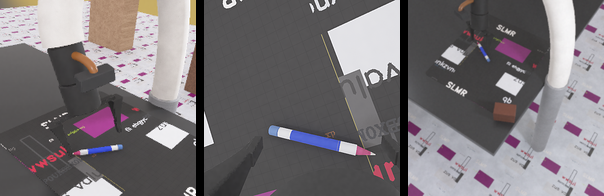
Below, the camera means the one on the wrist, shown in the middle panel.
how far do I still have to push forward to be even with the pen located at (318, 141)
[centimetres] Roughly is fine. 2
